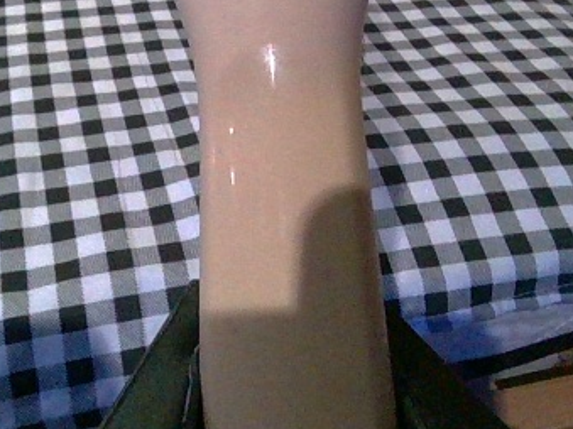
Prompt: Please tell me the depth of the point at (85, 90) as seen from the camera.
Response: roughly 34.3 centimeters

Prompt: Please tell me the depth of the point at (105, 287) as seen from the camera.
Response: roughly 27.0 centimeters

Prompt: Please tell me the depth of the point at (38, 282) as seen from the camera.
Response: roughly 26.7 centimeters

Prompt: Please tell me the depth of the point at (523, 259) as seen from the camera.
Response: roughly 30.7 centimeters

Prompt: Please tell me the depth of the point at (136, 88) as seen from the camera.
Response: roughly 34.8 centimeters

Prompt: Please tell me the depth of the point at (117, 49) as seen from the camera.
Response: roughly 37.0 centimeters

